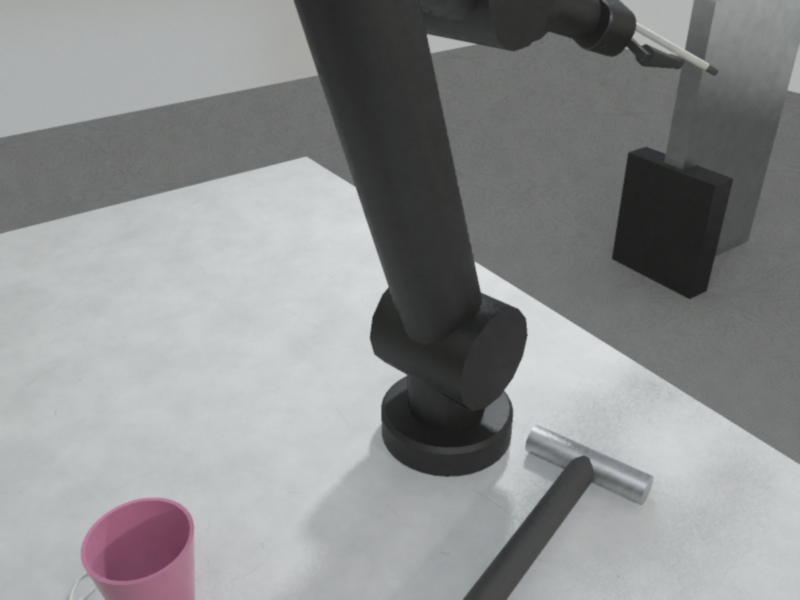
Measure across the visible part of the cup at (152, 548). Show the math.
True span ≈ 7.8 cm
Endpoints: (81, 548), (194, 548)
Span in the image = 194 − 81 = 113 px
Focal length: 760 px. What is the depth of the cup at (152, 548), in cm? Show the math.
Distance = focal length × true span ÷ span in the image = 760 × 7.8 ÷ 113 = 52.5 cm
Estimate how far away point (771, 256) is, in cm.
293.0
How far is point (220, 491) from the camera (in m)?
0.666
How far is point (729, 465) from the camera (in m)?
0.684
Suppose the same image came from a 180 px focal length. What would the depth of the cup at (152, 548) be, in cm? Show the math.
Distance = focal length × true span ÷ span in the image = 180 × 7.8 ÷ 113 = 12.4 cm
